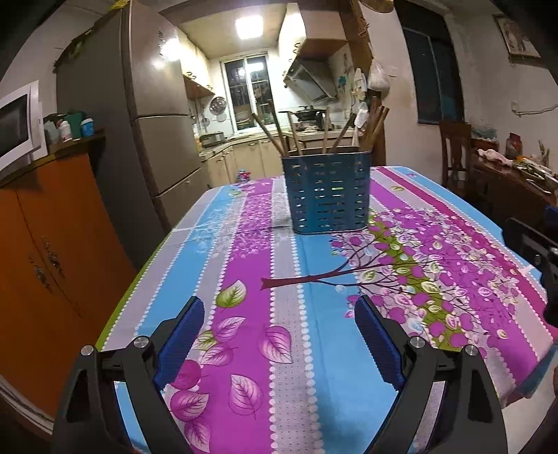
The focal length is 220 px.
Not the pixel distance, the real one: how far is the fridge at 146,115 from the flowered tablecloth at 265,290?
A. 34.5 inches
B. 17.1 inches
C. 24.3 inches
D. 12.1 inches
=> A.
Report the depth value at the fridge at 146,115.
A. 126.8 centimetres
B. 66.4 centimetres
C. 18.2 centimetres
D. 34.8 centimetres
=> B.
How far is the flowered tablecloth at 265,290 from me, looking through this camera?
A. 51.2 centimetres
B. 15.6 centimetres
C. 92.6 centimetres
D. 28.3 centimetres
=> D.
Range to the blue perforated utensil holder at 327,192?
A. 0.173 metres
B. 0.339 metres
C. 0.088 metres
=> B.
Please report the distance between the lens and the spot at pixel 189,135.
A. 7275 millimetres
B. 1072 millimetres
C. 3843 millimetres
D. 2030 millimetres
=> B.
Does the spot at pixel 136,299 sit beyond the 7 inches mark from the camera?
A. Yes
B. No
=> A.
